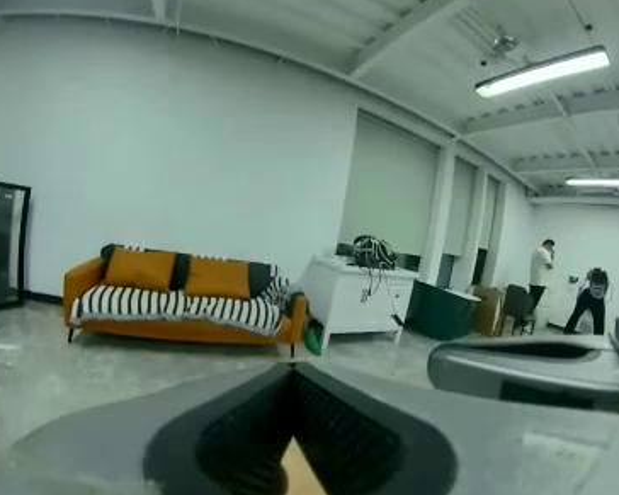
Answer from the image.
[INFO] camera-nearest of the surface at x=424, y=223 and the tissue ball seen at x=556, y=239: Can't see any tissue ball.
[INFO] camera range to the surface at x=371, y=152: 2.77 metres.
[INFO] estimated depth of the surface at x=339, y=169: 2.54 metres.
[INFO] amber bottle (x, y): Not found.
